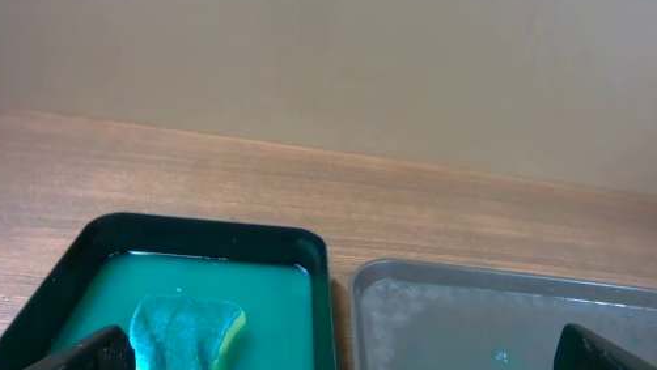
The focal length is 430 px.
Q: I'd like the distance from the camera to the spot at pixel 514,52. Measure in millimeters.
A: ~547 mm
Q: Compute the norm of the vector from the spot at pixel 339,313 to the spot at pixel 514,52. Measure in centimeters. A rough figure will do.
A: ~42 cm
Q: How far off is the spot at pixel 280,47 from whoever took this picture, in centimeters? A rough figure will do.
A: ~54 cm
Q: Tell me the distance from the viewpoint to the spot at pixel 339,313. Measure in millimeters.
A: ~335 mm
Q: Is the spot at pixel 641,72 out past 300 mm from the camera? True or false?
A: true
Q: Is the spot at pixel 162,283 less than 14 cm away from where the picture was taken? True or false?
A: false
